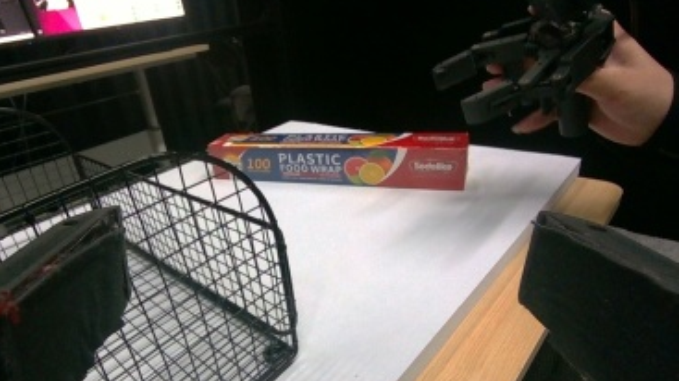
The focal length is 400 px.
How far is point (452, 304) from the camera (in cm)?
30.2
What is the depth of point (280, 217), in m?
0.46
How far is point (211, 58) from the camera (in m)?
2.06
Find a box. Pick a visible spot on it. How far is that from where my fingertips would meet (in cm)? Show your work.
Where the fingertips would meet: at (321, 235), depth ≈ 11.4 cm
Box: at (415, 159), depth ≈ 46.5 cm
Forward = object depth − fingertip depth = 46.5 − 11.4 = 35.1 cm
Right of the fingertips ≈ 13.9 cm
Down from the fingertips ≈ -6.5 cm
Total distance = √(forward² + right² + down²) = √(35.1² + 13.9² + (-6.5)²) = 38.3 cm
